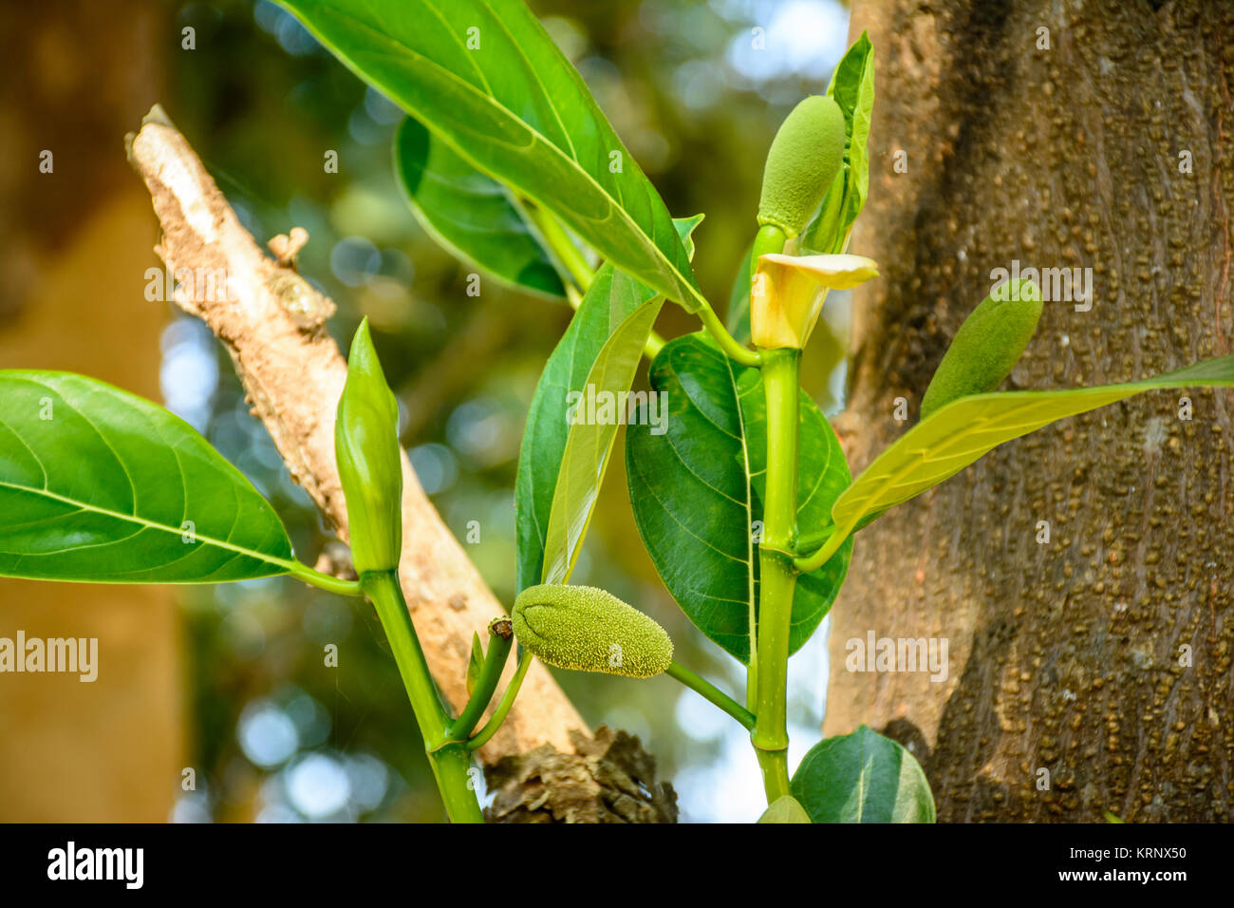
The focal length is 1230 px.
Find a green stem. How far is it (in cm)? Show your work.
Pixel: (776, 568)
Endpoints: (769, 802), (784, 349)
Size in pixels = √((784 − 769)² + (802 − 349)²) = 453 px
True size ≈ 12.8 cm
Distance from the camera = focal length × true size / size in pixels = 1230 × 12.8 / 453 = 34.8 cm
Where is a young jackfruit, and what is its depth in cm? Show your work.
Pixel: (590, 632)
Endpoints: (514, 609), (671, 656)
Size in pixels = √((671 − 514)² + (656 − 609)²) = 164 px
True size ≈ 4.4 cm
Distance from the camera = focal length × true size / size in pixels = 1230 × 4.4 / 164 = 33.0 cm
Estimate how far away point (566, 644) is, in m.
0.327
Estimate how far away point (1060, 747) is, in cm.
46.2
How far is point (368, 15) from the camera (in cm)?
29.7
